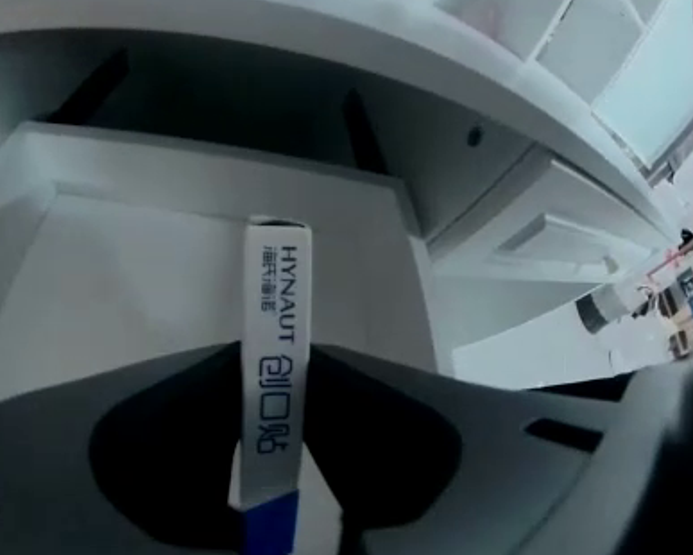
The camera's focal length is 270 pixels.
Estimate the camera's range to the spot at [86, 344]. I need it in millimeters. about 134 millimetres
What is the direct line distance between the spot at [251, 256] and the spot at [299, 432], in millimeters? about 67 millimetres
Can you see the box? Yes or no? yes
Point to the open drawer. [119, 294]
